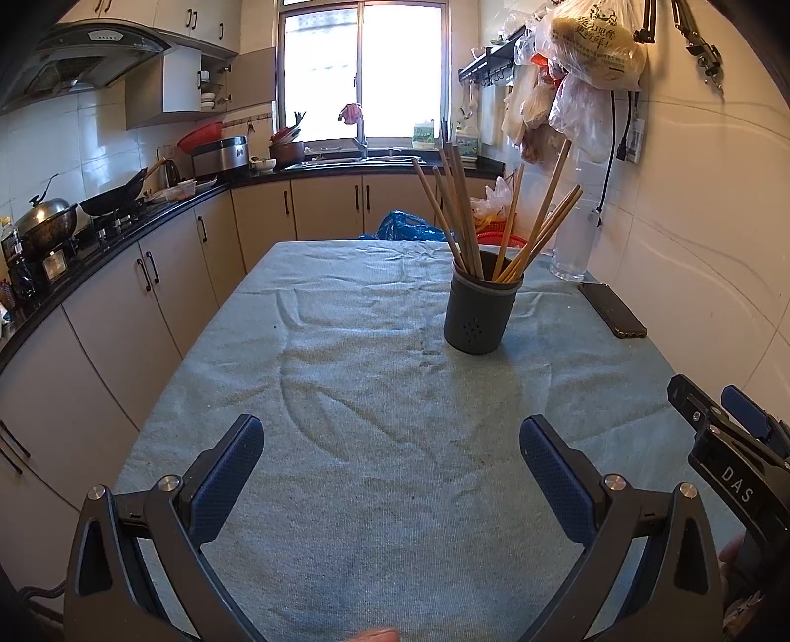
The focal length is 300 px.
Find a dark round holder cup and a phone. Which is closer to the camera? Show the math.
Dark round holder cup: pixel (478, 306), depth ≈ 31.0 cm
Phone: pixel (602, 297), depth ≈ 46.0 cm
Comparison: 31.0 < 46.0
Closer to the camera: dark round holder cup
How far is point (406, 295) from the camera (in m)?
0.455
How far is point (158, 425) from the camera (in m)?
0.236
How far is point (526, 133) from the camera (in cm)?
86.3
